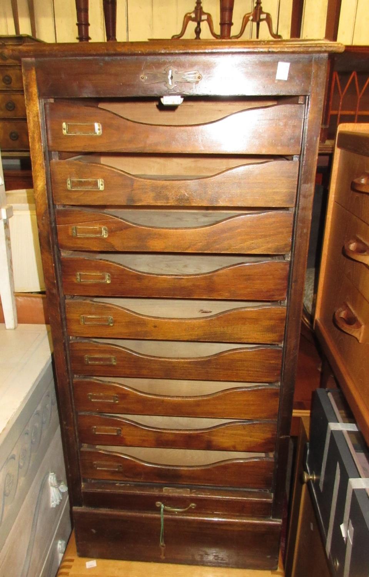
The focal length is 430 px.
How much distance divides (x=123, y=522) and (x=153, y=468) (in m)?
0.18

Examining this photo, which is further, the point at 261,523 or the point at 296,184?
the point at 261,523

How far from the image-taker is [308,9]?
2240 mm

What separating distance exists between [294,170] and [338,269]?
0.33m

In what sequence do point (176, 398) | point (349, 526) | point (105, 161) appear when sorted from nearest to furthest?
point (349, 526)
point (176, 398)
point (105, 161)

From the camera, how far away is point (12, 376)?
104cm

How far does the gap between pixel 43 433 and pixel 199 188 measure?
738 millimetres

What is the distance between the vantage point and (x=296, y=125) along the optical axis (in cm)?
76

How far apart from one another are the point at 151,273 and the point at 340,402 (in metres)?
0.55

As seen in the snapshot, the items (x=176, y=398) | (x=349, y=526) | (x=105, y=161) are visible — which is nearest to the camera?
(x=349, y=526)

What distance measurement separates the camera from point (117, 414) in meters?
1.06

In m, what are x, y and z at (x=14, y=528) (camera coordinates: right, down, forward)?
(-0.36, 0.51, 0.92)

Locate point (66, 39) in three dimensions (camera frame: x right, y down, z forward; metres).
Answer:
(-0.65, -1.37, 2.38)

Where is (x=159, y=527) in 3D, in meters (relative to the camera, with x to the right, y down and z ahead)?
(-0.06, 0.61, 1.11)

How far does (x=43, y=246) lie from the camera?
0.87m

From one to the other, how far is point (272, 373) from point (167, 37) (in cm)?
213

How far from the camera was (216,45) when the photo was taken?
0.71 metres

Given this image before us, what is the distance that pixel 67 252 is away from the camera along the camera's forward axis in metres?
0.91

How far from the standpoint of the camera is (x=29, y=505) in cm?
101

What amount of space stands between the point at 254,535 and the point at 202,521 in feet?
0.44

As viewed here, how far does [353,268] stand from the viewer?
919 millimetres

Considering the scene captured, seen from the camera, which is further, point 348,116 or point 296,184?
point 348,116

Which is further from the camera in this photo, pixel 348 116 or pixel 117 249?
pixel 348 116
